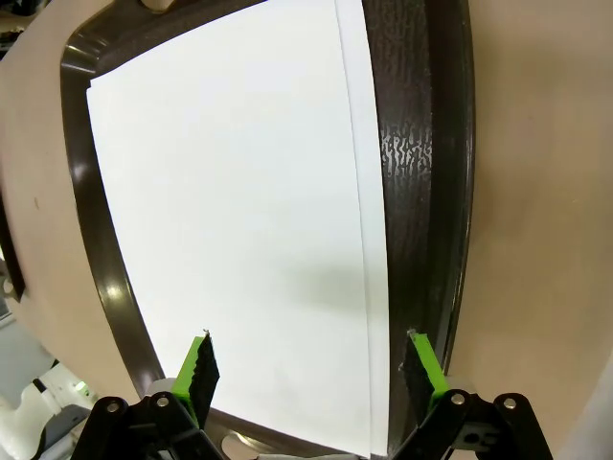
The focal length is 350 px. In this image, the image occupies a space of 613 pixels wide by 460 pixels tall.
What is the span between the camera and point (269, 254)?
198 mm

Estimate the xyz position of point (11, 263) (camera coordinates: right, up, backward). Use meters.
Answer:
(-0.567, -0.044, -0.479)

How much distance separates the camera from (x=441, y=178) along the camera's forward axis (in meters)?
0.139

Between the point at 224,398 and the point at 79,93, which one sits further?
the point at 224,398

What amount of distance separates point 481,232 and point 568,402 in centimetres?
12.4

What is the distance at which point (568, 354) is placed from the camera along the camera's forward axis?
13.9 cm

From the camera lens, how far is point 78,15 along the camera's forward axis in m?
0.216

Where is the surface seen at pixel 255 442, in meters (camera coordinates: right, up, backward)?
(-0.051, -0.191, -0.285)

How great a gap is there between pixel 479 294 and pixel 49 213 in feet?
1.488

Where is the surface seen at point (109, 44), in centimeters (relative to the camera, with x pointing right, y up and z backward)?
(-14.9, 14.6, -19.7)

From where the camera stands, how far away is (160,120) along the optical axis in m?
0.202

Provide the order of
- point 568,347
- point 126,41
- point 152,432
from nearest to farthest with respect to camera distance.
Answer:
point 152,432
point 568,347
point 126,41

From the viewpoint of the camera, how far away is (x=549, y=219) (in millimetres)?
128

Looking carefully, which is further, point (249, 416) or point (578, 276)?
point (249, 416)

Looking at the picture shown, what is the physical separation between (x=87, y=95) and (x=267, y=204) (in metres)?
0.187

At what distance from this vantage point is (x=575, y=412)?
0.145 metres

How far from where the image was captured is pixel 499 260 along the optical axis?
14.5 centimetres

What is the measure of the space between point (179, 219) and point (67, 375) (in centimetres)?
87.1

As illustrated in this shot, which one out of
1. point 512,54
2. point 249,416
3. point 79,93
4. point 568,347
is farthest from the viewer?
point 249,416

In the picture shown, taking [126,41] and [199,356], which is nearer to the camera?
[199,356]

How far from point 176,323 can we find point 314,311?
138 mm

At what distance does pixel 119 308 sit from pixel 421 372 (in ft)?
0.915

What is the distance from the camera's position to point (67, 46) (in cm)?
19.2
